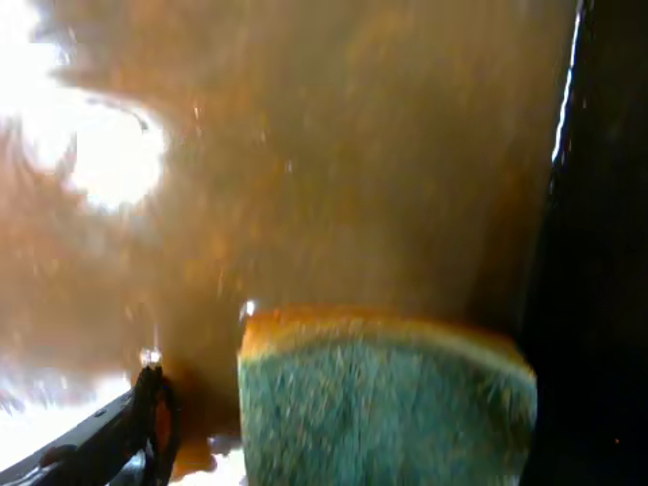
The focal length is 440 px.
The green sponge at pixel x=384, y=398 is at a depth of 3.3 inches.
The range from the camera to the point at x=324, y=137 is 3.6 inches.
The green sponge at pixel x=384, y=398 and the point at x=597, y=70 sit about 3.0 inches from each other.
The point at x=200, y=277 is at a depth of 3.7 inches.
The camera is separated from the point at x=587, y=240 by 3.3 inches.
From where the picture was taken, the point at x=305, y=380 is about 3.3 inches away.
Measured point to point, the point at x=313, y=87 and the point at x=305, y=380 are 2.3 inches apart.
